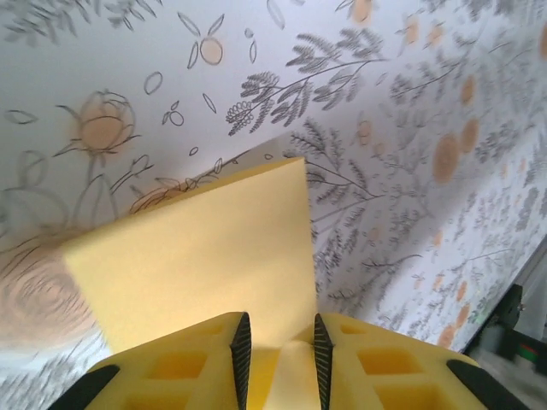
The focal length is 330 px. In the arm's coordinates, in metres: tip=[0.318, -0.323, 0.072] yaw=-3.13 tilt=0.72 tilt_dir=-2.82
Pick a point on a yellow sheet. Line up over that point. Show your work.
Yellow sheet: at (223, 248)
Spot straight below the gripper: (197, 267)
Gap right in the picture ≈ 0.012 m
Gap up in the picture ≈ 0.005 m
Picture right, in the arm's axes = (cos(yaw), sin(yaw)) = (cos(-3.13), sin(-3.13)) = (-1.000, -0.012)
Picture up, in the arm's axes = (-sin(yaw), cos(yaw)) = (0.012, -1.000)
Move = gap right × picture right + gap up × picture up = 0.012 × (-1.000, -0.012) + 0.005 × (0.012, -1.000) = (-0.012, -0.005) m
Goal = tip + move = (0.318, -0.323) + (-0.012, -0.005) = (0.306, -0.328) m
Length of the move = √((-0.012)² + (-0.005)²) = 0.013 m
Lined up already (within 0.02 m)? 0.013 < 0.02, so yes
